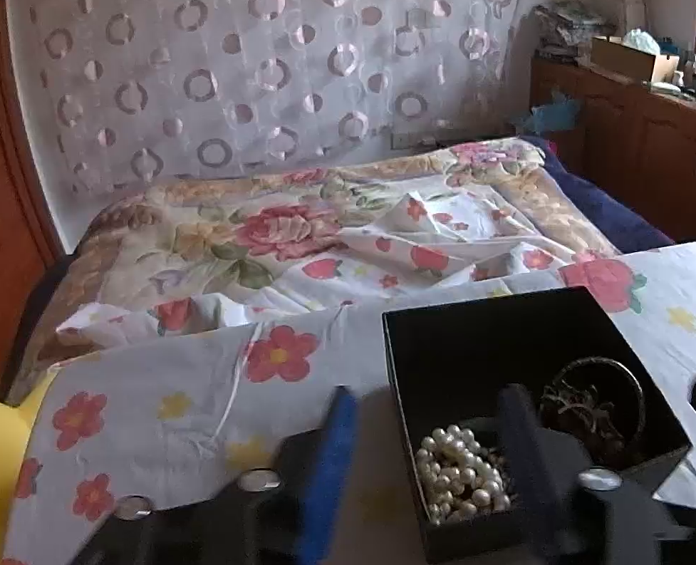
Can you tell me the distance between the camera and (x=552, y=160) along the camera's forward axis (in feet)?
3.915

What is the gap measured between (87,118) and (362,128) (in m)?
1.290

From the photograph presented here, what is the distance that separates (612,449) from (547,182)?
1.019 m

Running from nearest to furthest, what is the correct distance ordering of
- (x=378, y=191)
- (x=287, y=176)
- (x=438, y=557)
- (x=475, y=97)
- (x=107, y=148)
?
(x=438, y=557) < (x=378, y=191) < (x=287, y=176) < (x=107, y=148) < (x=475, y=97)

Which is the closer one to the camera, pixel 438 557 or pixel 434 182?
pixel 438 557

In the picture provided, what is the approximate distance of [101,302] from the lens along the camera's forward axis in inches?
30.77

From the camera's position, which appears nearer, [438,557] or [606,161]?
[438,557]

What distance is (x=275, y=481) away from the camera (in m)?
0.080

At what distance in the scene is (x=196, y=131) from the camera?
1774 mm

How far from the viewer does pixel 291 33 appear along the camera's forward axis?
1623 mm

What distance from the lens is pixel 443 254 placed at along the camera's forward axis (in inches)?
31.32

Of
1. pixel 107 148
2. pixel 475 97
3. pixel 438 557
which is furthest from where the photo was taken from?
pixel 475 97

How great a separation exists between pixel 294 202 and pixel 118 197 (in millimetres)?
1198

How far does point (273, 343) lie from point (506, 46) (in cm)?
200.7

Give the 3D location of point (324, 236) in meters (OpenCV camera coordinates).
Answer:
(-0.053, -0.102, 0.968)

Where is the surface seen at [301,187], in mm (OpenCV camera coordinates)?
(-135, -264, 1213)

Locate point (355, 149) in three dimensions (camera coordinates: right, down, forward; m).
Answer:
(0.024, -0.613, 1.975)

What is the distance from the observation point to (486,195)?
3.491 ft

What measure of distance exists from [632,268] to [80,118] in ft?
6.804

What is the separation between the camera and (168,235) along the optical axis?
1005mm

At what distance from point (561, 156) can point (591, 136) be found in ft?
0.544

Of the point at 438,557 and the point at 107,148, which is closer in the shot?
the point at 438,557

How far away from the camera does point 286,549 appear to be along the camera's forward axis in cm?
6.7
